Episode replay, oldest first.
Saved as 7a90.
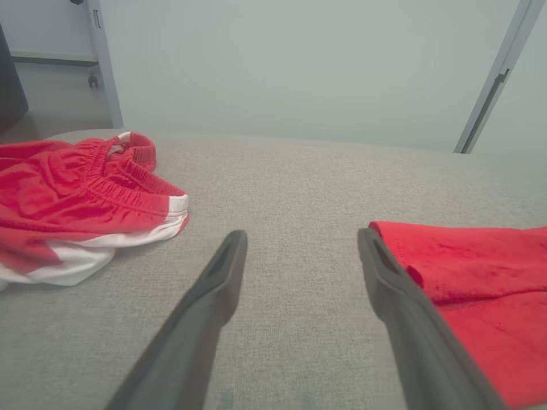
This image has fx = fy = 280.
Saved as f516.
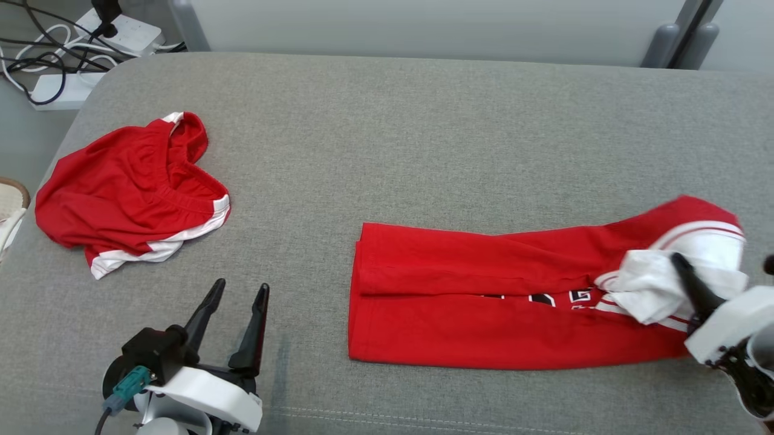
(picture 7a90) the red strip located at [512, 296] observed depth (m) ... 0.212
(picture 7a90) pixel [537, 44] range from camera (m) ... 0.636
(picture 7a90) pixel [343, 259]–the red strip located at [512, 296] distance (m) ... 0.144
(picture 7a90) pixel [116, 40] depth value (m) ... 0.653
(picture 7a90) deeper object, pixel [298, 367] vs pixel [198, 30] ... pixel [198, 30]
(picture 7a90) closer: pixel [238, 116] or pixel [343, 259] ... pixel [343, 259]
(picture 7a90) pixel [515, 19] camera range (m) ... 0.602
